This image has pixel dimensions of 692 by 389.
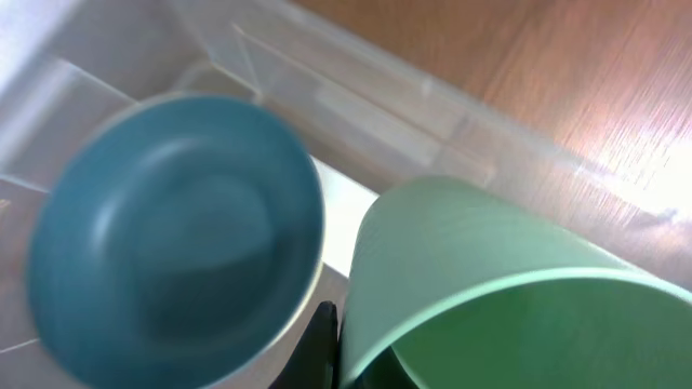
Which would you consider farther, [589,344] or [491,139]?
[491,139]

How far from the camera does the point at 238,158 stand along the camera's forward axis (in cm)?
28.4

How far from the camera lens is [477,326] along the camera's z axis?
124 mm

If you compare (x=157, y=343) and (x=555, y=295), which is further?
(x=157, y=343)

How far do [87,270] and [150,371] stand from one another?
93mm

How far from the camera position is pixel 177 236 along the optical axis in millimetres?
279

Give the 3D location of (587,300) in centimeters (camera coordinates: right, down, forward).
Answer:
(6.8, 3.0, 9.9)

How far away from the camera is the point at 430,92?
314 millimetres

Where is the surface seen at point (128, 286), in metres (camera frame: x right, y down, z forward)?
(-0.164, 0.069, 0.261)

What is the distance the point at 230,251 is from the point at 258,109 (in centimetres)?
11.0

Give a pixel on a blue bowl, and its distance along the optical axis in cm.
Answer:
(177,233), 28.0 cm

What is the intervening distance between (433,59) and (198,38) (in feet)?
0.754

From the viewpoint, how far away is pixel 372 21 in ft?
1.093

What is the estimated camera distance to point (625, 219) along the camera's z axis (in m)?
0.278

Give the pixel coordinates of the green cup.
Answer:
[488, 282]

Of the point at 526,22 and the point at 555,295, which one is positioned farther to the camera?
the point at 526,22

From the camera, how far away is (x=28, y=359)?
0.978ft

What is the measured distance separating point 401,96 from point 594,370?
0.260 m

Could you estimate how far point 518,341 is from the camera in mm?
113
